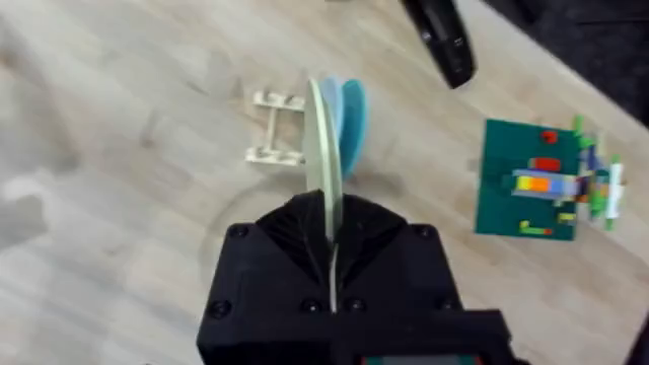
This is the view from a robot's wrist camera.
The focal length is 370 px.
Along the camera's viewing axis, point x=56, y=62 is 415 mm out.
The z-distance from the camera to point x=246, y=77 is 455 mm.
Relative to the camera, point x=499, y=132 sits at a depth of 521 mm.
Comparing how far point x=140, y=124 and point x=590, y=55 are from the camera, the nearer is point x=140, y=124.
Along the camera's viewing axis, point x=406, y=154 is 495 mm out.
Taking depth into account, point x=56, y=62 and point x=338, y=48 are 326 mm apart.
